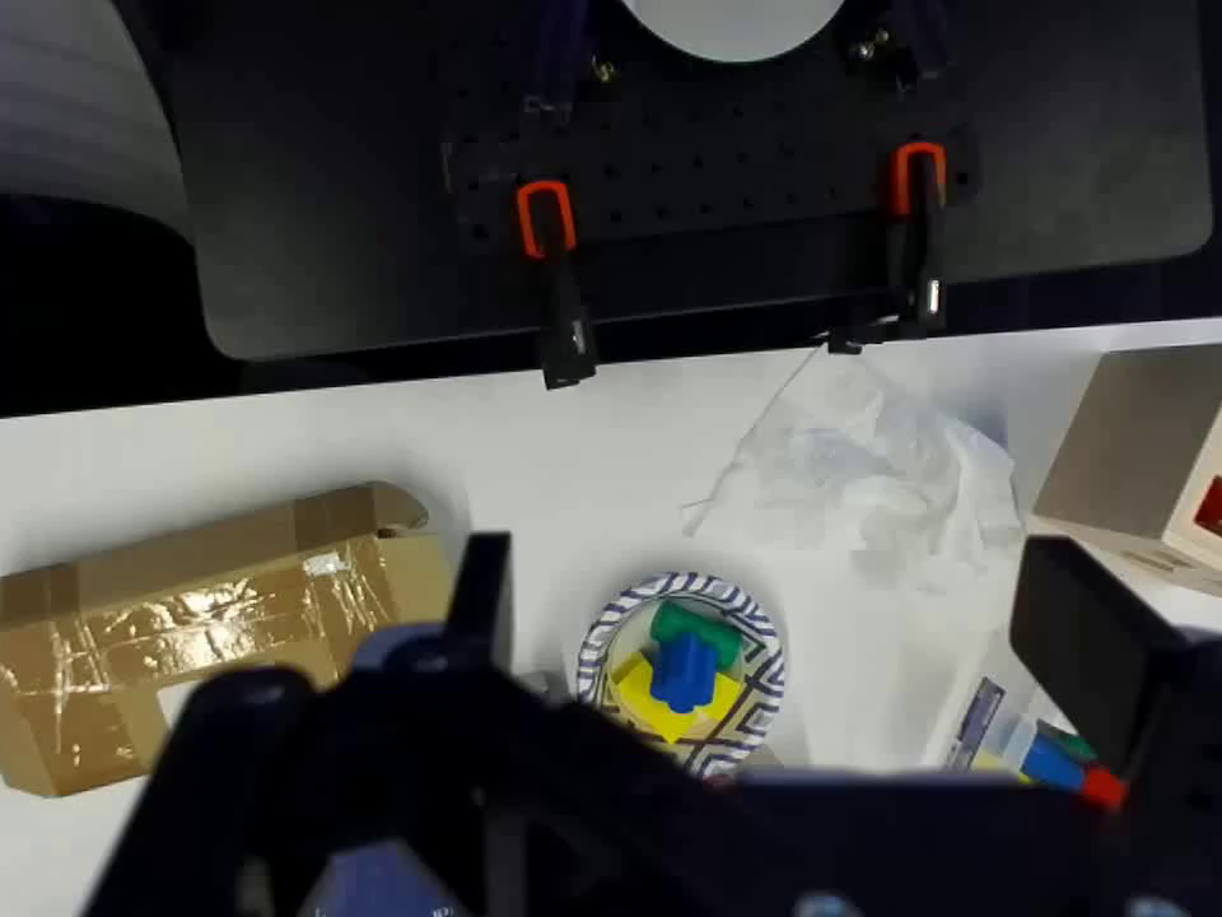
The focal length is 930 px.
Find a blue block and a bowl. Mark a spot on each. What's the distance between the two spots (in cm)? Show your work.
Blue block: pixel (682, 673), depth ≈ 65.5 cm
Bowl: pixel (763, 664), depth ≈ 68.8 cm
Difference across the image ≈ 6.2 cm
Depth difference = 68.8 - 65.5 = 3.3 cm
Total distance = √(difference across the image² + depth difference²) = √(6.2² + 3.3²) = 7.0 cm
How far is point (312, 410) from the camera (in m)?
0.669
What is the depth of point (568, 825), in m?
0.084
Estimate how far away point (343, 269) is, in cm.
52.8
